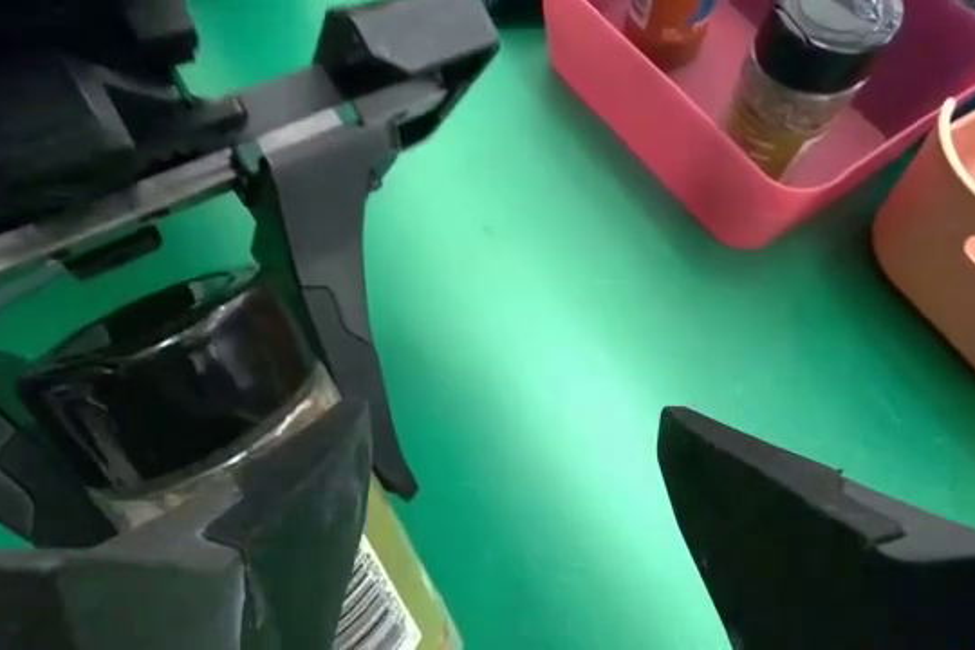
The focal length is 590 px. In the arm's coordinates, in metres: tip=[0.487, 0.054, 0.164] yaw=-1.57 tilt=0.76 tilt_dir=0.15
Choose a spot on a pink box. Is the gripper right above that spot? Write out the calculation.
Pink box: at (947, 55)
Going straight down, the gripper lands at: (540, 511)
Offset right in the image ~ 0.203 m
Offset up in the image ~ 0.202 m
Image right, in the arm's axes = (cos(yaw), sin(yaw)) = (cos(-1.57), sin(-1.57)) = (0.001, -1.000)
Image up, in the arm's axes = (-sin(yaw), cos(yaw)) = (1.000, 0.001)
Move = offset right * image right + offset up * image up = 0.203 * (0.001, -1.000) + 0.202 * (1.000, 0.001) = (0.202, -0.203) m
Goal = tip + move = (0.487, 0.054) + (0.202, -0.203) = (0.689, -0.149) m
Distance to move = sqrt(0.202**2 + (-0.203)**2) = 0.286 m
Lined up (within 0.02 m)? 0.286 >= 0.02, so no
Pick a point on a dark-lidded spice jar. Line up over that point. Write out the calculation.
Dark-lidded spice jar: at (822, 37)
Going straight down, the gripper lands at: (540, 511)
Offset right in the image ~ 0.123 m
Offset up in the image ~ 0.173 m
Image right, in the arm's axes = (cos(yaw), sin(yaw)) = (cos(-1.57), sin(-1.57)) = (0.001, -1.000)
Image up, in the arm's axes = (-sin(yaw), cos(yaw)) = (1.000, 0.001)
Move = offset right * image right + offset up * image up = 0.123 * (0.001, -1.000) + 0.173 * (1.000, 0.001) = (0.173, -0.123) m
Goal = tip + move = (0.487, 0.054) + (0.173, -0.123) = (0.660, -0.069) m
Distance to move = sqrt(0.173**2 + (-0.123)**2) = 0.212 m
Lined up before the move (within 0.02 m)? 0.212 >= 0.02, so no
